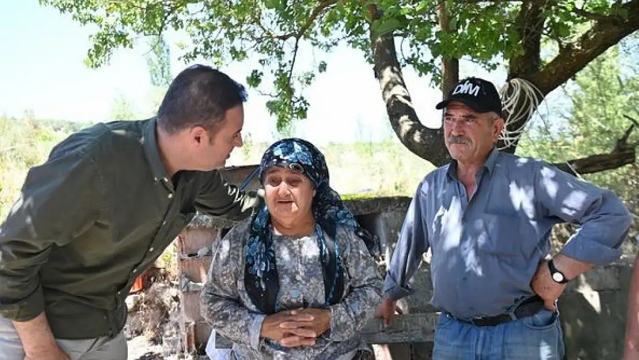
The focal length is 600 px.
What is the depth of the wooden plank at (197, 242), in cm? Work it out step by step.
Opposite edges: (178, 237), (215, 237)
Actual size ≈ 27.4 cm
Size in the image = 215 - 178 = 37 px
Depth = focal length · actual size / size in the image = 600 · 27.4 / 37 = 444.3 cm
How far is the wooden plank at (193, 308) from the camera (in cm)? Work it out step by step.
Opposite edges: (190, 291), (194, 321)
Actual size ≈ 21.7 cm
Size in the image = √((194 - 190)² + (321 - 291)²) = 30 px
Depth = focal length · actual size / size in the image = 600 · 21.7 / 30 = 434.0 cm
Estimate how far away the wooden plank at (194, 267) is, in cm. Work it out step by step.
Opposite edges: (177, 266), (210, 266)
Actual size ≈ 23.3 cm
Size in the image = 210 - 177 = 33 px
Depth = focal length · actual size / size in the image = 600 · 23.3 / 33 = 423.6 cm
